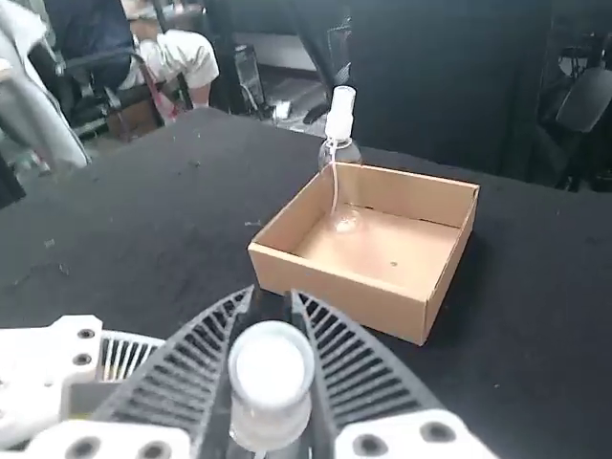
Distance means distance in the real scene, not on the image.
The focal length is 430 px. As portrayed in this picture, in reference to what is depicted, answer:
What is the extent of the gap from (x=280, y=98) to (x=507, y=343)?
2000 millimetres

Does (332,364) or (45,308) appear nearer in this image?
(332,364)

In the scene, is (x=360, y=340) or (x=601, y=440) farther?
(x=601, y=440)

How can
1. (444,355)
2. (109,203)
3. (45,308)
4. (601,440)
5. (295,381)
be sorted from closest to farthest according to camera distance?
(295,381) → (601,440) → (444,355) → (45,308) → (109,203)

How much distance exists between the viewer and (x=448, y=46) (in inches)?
22.24

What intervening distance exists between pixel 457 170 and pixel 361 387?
41.9 centimetres

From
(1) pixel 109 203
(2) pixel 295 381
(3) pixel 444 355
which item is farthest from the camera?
(1) pixel 109 203

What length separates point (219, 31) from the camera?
1.968 metres

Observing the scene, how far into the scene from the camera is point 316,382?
0.092m

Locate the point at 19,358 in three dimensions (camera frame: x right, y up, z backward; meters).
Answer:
(-0.084, -0.040, -0.130)

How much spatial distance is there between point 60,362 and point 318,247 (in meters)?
0.281

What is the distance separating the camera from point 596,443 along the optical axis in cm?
24.9

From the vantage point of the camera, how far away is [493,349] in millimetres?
302

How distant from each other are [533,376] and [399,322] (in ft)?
0.296

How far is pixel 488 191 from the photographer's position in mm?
424

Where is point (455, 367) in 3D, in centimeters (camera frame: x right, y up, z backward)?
(10.6, -9.8, -29.7)

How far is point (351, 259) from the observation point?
38.1 centimetres

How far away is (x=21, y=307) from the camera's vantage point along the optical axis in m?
0.403

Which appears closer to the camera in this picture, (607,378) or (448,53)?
(607,378)

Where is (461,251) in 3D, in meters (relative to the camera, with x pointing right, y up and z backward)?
(0.133, -0.022, -0.359)

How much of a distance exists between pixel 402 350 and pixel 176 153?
0.392 m

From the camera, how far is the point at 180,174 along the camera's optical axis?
529 millimetres

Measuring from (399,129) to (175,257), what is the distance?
0.406m
